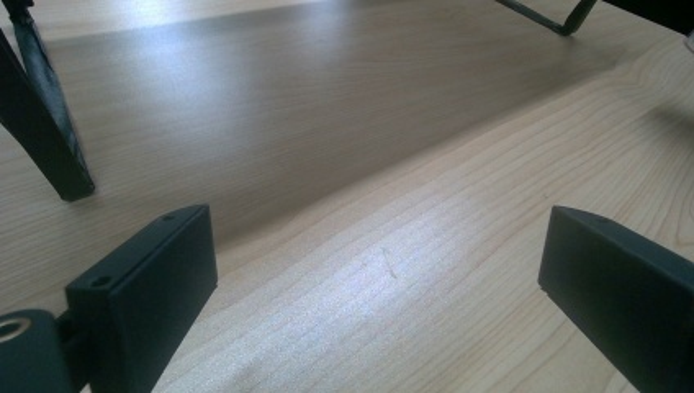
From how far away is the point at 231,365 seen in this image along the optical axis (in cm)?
12.8

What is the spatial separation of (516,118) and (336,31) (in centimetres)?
16.3

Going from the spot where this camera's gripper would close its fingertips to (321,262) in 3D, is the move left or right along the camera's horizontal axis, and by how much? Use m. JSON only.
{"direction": "left", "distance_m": 0.021}

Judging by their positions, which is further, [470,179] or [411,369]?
[470,179]

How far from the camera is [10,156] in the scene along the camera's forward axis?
17.4 centimetres

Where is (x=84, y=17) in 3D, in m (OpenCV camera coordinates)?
(-0.197, -0.135, 0.264)

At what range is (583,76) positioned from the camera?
0.312m

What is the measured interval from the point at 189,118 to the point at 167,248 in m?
0.155

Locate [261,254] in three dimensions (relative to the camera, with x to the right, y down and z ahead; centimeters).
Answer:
(-3.8, 2.5, 15.8)

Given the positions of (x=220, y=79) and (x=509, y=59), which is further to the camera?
(x=509, y=59)

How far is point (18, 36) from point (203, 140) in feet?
0.521

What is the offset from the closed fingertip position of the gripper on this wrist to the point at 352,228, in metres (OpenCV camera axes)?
(-0.007, 0.008, 0.061)

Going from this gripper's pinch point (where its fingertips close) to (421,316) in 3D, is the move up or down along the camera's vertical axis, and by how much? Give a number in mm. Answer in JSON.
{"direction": "down", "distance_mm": 43}

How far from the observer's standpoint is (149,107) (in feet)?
0.690

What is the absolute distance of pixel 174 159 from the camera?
18.7 cm

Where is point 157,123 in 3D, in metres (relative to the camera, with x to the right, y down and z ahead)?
(-0.108, -0.042, 0.203)

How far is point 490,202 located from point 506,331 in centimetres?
7.3

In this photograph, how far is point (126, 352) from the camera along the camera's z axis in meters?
0.063

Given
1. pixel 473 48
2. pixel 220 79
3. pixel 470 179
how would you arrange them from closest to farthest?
pixel 470 179, pixel 220 79, pixel 473 48

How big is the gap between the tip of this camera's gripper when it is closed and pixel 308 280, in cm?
5.6

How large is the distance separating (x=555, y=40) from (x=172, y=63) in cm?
35.4

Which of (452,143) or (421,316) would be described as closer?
(421,316)

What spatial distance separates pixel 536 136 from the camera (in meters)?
0.243

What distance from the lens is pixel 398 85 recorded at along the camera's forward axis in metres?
0.261

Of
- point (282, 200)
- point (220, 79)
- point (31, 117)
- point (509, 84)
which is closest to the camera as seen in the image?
point (31, 117)

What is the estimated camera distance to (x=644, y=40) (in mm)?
384

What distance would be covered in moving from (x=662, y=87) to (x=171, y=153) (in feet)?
1.321
